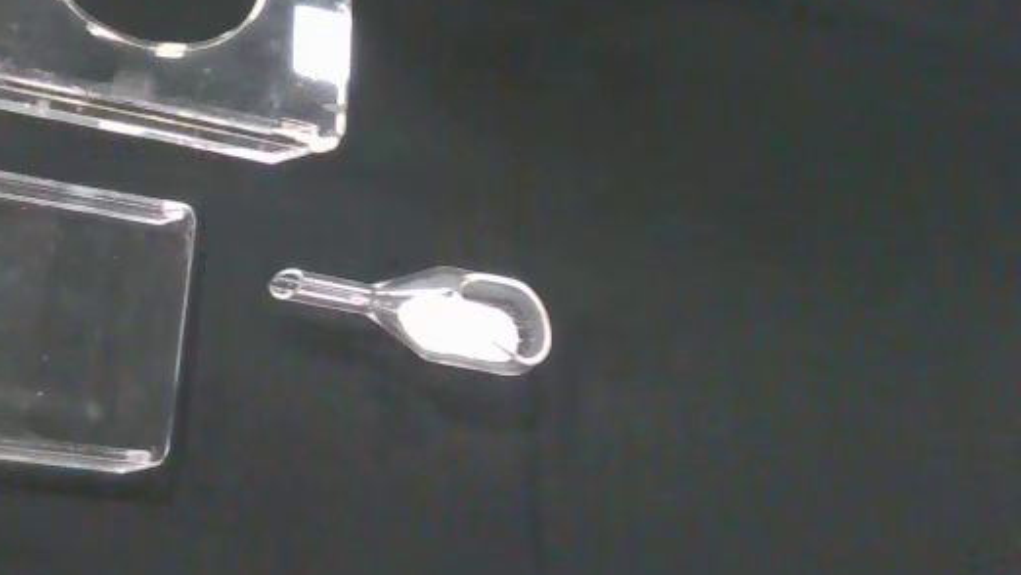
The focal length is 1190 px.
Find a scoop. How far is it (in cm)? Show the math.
Location: (439, 315)
Opposite edges: (268, 285), (549, 334)
Apparent span = sqrt((549 - 268)**2 + (334 - 285)**2) = 285 px
Physical span ~ 10.6 cm
Depth = focal length * physical span / apparent span = 1190 * 10.6 / 285 = 44.3 cm
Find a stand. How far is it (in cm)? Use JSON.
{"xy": [300, 34], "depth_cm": 24.9}
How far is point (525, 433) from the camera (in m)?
0.436
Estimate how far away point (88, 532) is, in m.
0.366
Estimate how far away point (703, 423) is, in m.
0.465
